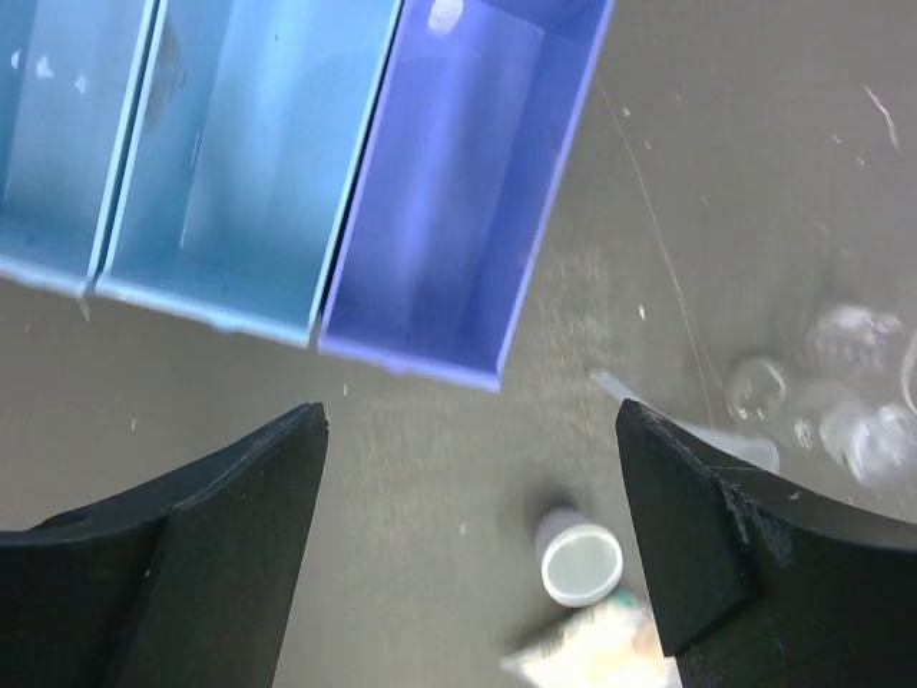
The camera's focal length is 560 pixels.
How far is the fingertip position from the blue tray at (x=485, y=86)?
189 mm.

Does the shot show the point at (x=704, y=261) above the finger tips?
Yes.

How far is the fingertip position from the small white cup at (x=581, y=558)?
189 mm.

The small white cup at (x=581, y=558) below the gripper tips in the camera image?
Yes.

